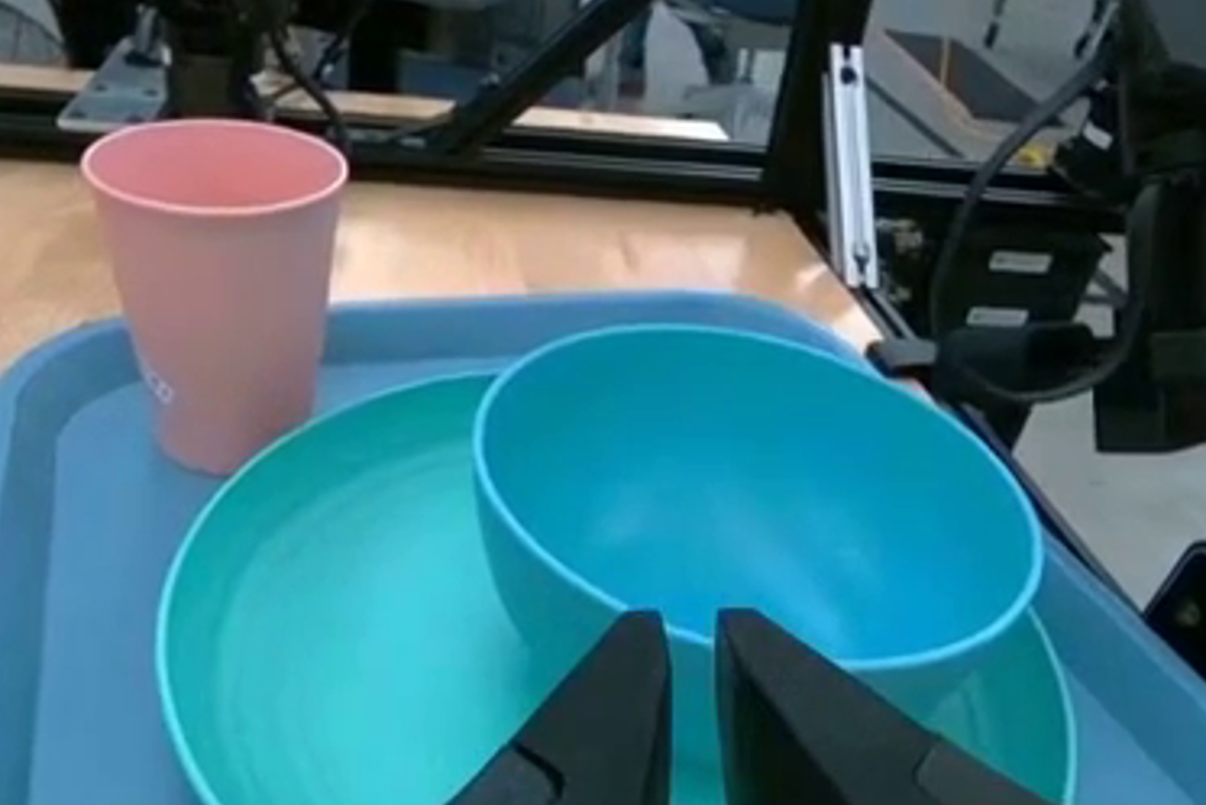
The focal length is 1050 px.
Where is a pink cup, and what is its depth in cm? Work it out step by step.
Position in the image: (234, 273)
Endpoints: (127, 316), (332, 258)
Size in pixels = √((332 − 127)² + (316 − 258)²) = 213 px
Physical size ≈ 6.9 cm
Depth = focal length × physical size / size in pixels = 1050 × 6.9 / 213 = 34.0 cm
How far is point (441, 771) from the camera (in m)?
0.28
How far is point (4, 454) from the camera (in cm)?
33.7
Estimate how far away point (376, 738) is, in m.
0.28
